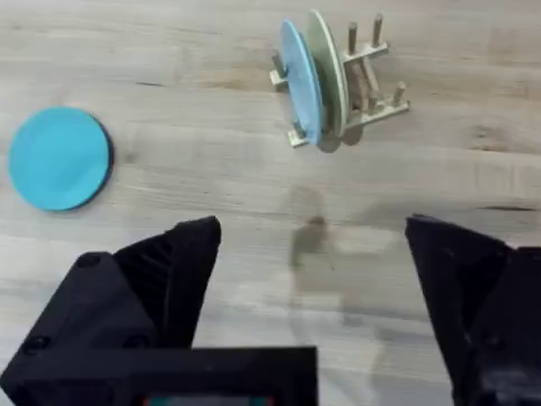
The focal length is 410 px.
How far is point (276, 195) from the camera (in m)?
0.44
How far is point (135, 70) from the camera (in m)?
0.46
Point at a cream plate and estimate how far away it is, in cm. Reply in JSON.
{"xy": [324, 68], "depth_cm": 34.3}
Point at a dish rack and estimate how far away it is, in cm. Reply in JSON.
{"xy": [373, 78], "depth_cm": 43.3}
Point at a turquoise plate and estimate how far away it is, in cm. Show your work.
Location: (58, 158)
Endpoints: (8, 159), (113, 159)
Size in the image = 113 − 8 = 105 px
Physical size ≈ 12.1 cm
Depth = focal length × physical size ÷ size in the image = 410 × 12.1 ÷ 105 = 47.2 cm
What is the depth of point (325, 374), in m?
0.42
